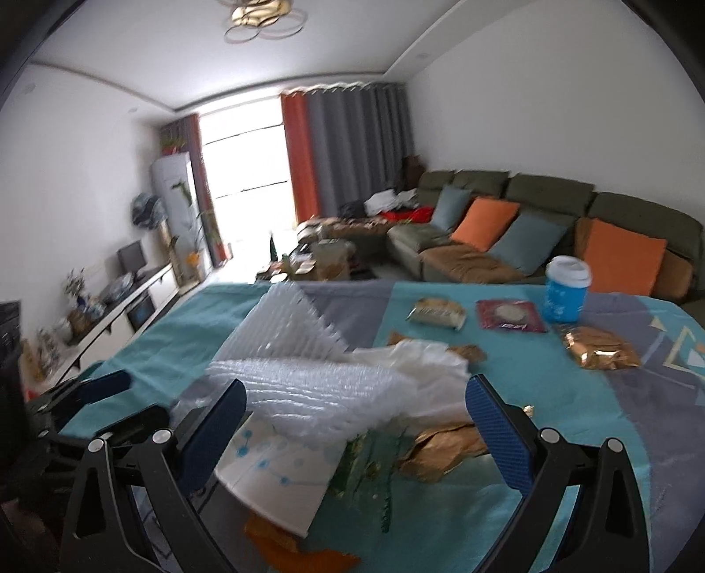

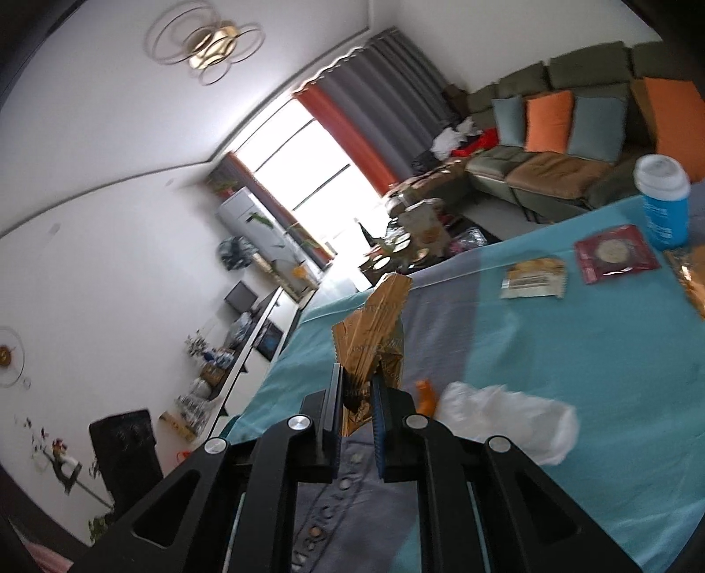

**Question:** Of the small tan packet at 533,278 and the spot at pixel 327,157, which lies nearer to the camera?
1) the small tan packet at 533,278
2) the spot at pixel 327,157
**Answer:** 1)

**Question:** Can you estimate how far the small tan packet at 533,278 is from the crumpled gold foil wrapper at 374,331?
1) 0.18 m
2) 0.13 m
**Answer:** 1)

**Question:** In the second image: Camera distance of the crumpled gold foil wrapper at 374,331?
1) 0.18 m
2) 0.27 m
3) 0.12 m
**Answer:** 3)

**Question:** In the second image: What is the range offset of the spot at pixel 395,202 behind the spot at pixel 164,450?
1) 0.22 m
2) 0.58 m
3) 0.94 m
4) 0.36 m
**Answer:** 3)

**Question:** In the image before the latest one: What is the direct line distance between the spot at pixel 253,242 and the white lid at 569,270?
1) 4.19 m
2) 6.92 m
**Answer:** 1)

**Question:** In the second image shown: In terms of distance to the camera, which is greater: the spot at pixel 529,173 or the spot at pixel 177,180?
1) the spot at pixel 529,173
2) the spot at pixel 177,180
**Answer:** 2)

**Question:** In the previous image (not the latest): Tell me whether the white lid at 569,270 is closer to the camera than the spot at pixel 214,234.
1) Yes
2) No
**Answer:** 1)

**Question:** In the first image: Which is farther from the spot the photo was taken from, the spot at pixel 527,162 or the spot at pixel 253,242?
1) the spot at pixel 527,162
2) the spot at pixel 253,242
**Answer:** 2)

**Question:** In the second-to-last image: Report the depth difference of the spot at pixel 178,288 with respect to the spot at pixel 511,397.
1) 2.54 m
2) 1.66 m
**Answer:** 1)

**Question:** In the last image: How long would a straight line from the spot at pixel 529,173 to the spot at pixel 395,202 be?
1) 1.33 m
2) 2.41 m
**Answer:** 1)

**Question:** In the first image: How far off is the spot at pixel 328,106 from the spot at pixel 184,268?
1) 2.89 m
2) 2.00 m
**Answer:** 1)

